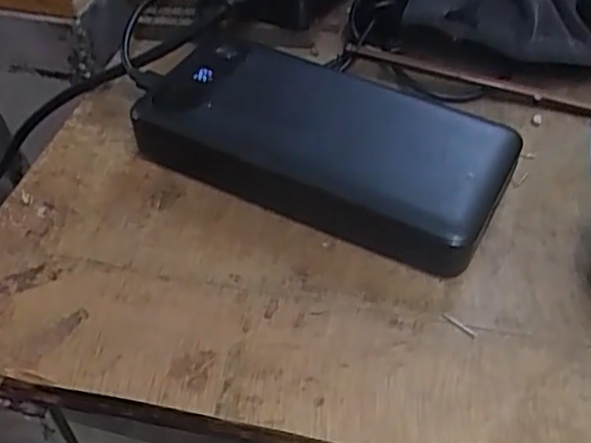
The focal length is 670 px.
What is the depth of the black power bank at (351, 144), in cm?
28.6
